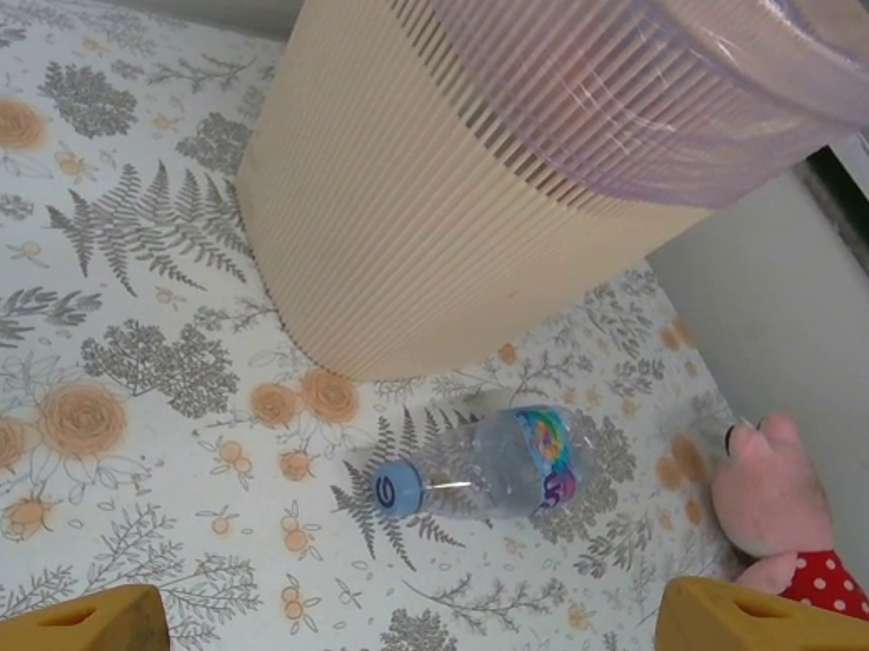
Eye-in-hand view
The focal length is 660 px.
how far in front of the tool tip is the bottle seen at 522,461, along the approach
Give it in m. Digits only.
0.281

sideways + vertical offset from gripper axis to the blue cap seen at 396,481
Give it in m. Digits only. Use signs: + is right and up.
[-0.006, -0.146]

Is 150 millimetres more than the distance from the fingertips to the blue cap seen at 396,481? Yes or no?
no

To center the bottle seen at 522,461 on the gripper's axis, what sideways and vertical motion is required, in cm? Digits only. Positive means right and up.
[+7.4, -15.8]

